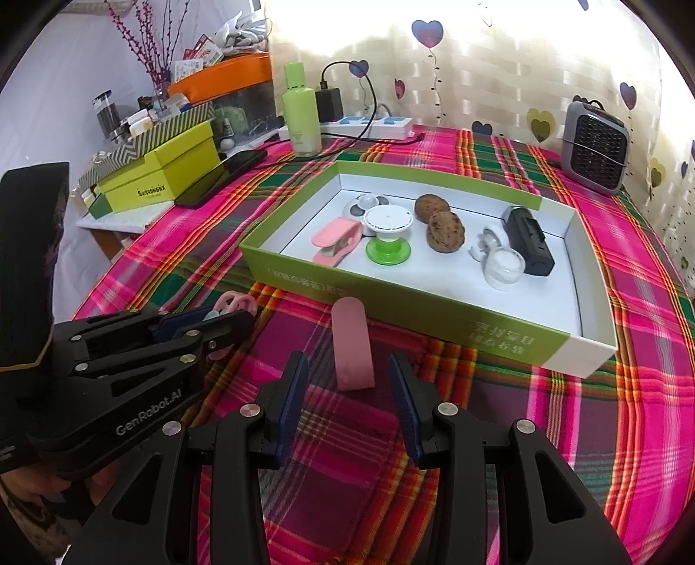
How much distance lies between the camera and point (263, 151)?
0.37m

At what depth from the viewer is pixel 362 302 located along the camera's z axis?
0.489 ft

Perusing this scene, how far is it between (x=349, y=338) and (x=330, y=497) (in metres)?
0.08

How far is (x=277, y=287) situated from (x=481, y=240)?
0.16 meters

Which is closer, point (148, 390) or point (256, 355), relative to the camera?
point (148, 390)

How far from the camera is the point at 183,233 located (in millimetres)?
269

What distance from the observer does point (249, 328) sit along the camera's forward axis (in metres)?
0.16

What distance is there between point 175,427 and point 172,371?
2.7 cm

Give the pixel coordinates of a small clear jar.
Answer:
(504,267)

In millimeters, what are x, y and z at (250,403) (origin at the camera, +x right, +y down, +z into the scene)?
(-31, 37, 79)

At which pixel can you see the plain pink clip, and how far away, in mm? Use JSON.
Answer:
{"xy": [352, 343], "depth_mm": 127}

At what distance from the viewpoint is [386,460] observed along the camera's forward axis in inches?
4.17

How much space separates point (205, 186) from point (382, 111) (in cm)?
40.3

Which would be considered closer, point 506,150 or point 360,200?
point 360,200

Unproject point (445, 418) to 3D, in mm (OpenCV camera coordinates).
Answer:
(31, 39, 72)

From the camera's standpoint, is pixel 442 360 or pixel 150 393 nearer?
pixel 150 393

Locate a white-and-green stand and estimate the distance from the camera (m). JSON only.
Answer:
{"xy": [386, 235], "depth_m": 0.173}

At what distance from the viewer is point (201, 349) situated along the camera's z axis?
112 mm

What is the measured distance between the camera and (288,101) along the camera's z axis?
30.3 centimetres

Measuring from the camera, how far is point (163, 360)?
95 mm
